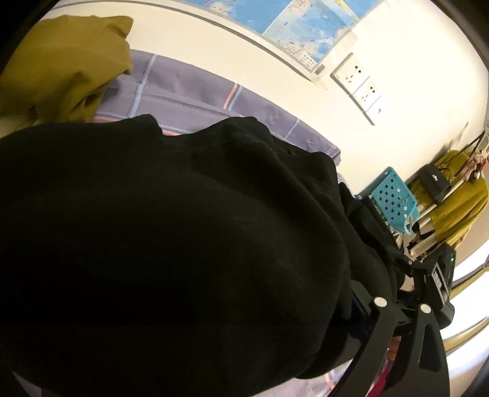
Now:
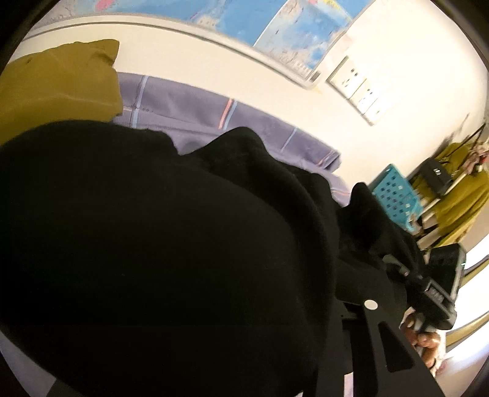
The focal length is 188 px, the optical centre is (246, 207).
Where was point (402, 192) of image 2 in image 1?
[400, 195]
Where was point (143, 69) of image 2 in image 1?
[153, 48]
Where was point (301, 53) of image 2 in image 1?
[308, 46]
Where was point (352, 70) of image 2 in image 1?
[356, 67]
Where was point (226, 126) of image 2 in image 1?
[230, 108]
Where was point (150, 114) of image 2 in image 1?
[155, 88]
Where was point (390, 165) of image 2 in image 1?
[389, 169]
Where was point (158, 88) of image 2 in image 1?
[166, 67]
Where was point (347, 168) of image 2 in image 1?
[346, 167]
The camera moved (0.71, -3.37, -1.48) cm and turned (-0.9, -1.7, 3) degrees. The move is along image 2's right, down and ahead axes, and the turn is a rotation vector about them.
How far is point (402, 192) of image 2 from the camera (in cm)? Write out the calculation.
In image 1: (400, 195)
Lens distortion: too large to triangulate
Depth: about 59.0 cm
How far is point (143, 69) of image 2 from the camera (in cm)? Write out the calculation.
In image 1: (153, 48)
Lens distortion: too large to triangulate
Depth: about 21.7 cm
